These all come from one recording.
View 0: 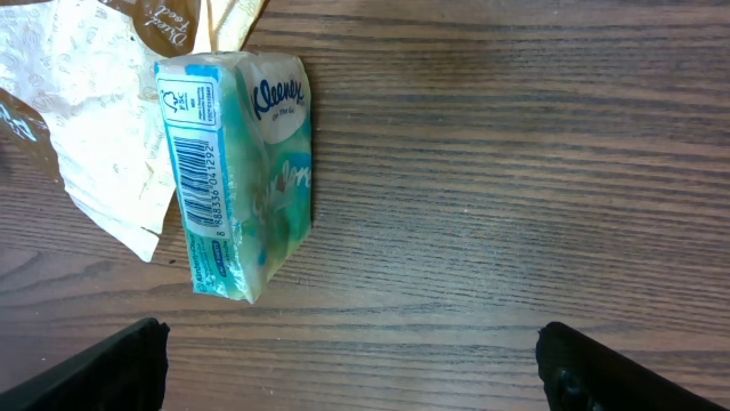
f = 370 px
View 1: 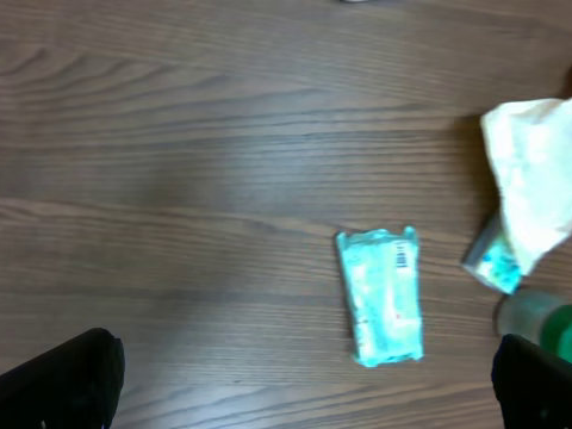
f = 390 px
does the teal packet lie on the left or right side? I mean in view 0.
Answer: left
